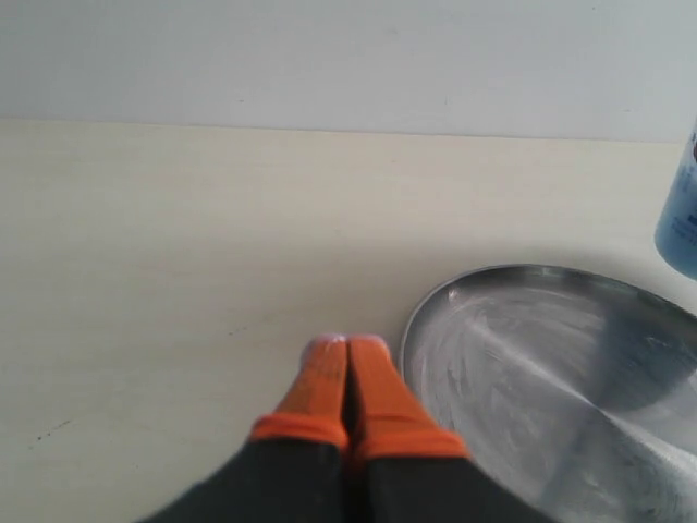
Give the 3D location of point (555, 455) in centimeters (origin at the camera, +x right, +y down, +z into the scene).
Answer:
(12.0, 12.5, 31.1)

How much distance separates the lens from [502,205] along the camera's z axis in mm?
554

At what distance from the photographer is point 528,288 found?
0.432 meters

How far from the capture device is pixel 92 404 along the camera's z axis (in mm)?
315

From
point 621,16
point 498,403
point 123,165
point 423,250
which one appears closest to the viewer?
point 498,403

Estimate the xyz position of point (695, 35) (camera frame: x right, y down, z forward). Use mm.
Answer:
(415, -240, 644)

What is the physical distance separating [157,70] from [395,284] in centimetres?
38.3

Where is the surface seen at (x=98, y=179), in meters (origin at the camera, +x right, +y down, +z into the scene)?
(-0.242, -0.057, 0.527)

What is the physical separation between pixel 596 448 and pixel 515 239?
8.75 inches

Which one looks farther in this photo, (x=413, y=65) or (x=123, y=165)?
(x=413, y=65)

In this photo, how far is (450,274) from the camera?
1.475ft

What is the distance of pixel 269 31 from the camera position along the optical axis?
1.952 feet

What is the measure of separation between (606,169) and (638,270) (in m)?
0.212

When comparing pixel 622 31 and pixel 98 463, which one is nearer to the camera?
pixel 98 463

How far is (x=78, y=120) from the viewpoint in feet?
2.079

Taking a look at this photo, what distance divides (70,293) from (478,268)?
309 mm

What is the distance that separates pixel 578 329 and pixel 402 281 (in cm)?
13.5

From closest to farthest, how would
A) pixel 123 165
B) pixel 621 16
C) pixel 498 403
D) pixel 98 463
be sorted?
1. pixel 98 463
2. pixel 498 403
3. pixel 123 165
4. pixel 621 16

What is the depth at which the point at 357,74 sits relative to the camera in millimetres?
634

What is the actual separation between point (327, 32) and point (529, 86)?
10.19 inches

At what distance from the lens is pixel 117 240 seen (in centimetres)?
44.9

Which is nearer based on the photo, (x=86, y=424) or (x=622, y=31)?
(x=86, y=424)

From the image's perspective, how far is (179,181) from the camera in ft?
1.768
